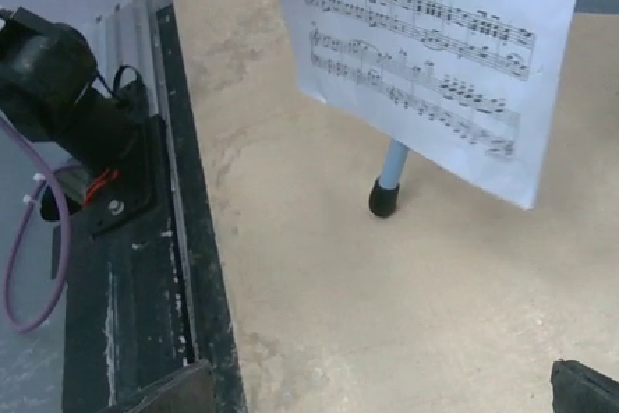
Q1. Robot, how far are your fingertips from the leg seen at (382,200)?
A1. about 0.281 metres

